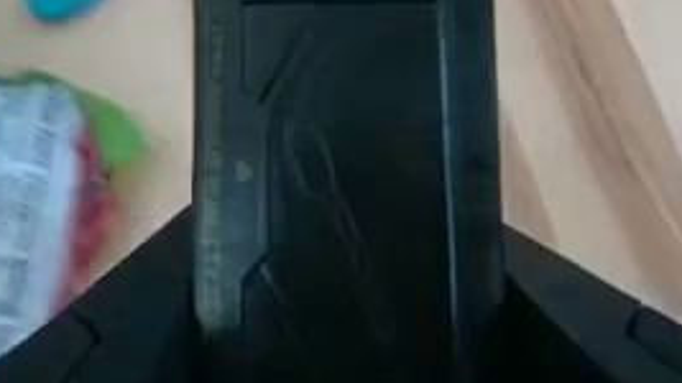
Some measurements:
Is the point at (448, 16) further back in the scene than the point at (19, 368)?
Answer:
Yes.
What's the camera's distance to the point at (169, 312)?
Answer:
~7.5 cm.
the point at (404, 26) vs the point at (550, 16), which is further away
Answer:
The point at (550, 16).
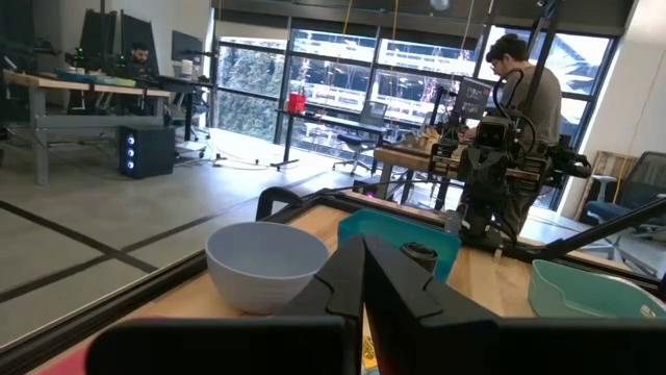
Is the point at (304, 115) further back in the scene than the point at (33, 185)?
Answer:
Yes.
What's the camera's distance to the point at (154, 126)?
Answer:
~347.7 cm.
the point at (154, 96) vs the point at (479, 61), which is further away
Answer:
The point at (479, 61).
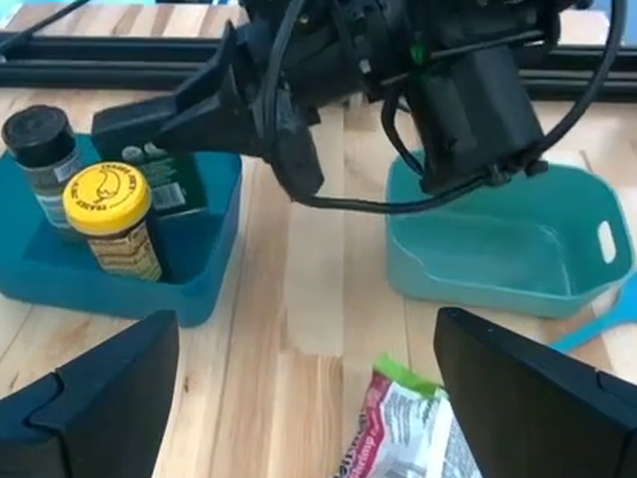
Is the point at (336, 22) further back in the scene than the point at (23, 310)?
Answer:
No.
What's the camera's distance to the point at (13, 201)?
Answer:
~36.0 cm.
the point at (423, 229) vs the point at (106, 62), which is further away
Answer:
The point at (106, 62).
